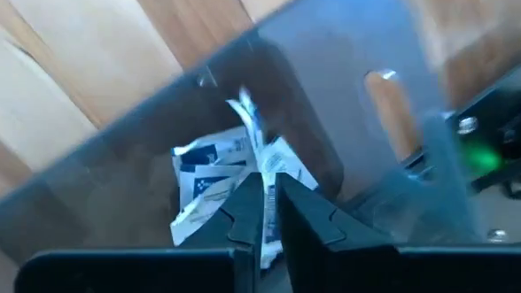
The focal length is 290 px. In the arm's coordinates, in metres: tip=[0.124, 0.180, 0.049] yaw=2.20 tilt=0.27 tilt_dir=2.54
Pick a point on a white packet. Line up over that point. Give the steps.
White packet: pixel (198, 176)
Spot straight below the gripper: (239, 141)
Error right in the image ≈ -0.023 m
Error up in the image ≈ -0.017 m
Image right, in the arm's axes = (cos(yaw), sin(yaw)) = (cos(2.20), sin(2.20)) = (-0.589, 0.808)
Image up, in the arm's axes = (-sin(yaw), cos(yaw)) = (-0.808, -0.589)
Move = error right × image right + error up × image up = -0.023 × (-0.589, 0.808) + (-0.017) × (-0.808, -0.589) = (0.027, -0.009) m
Target = tip + move = (0.124, 0.180) + (0.027, -0.009) = (0.151, 0.171) m
Length of the move = √(0.027² + (-0.009)²) = 0.028 m
Already lined up (within 0.02 m)? 0.028 ≥ 0.02, so no
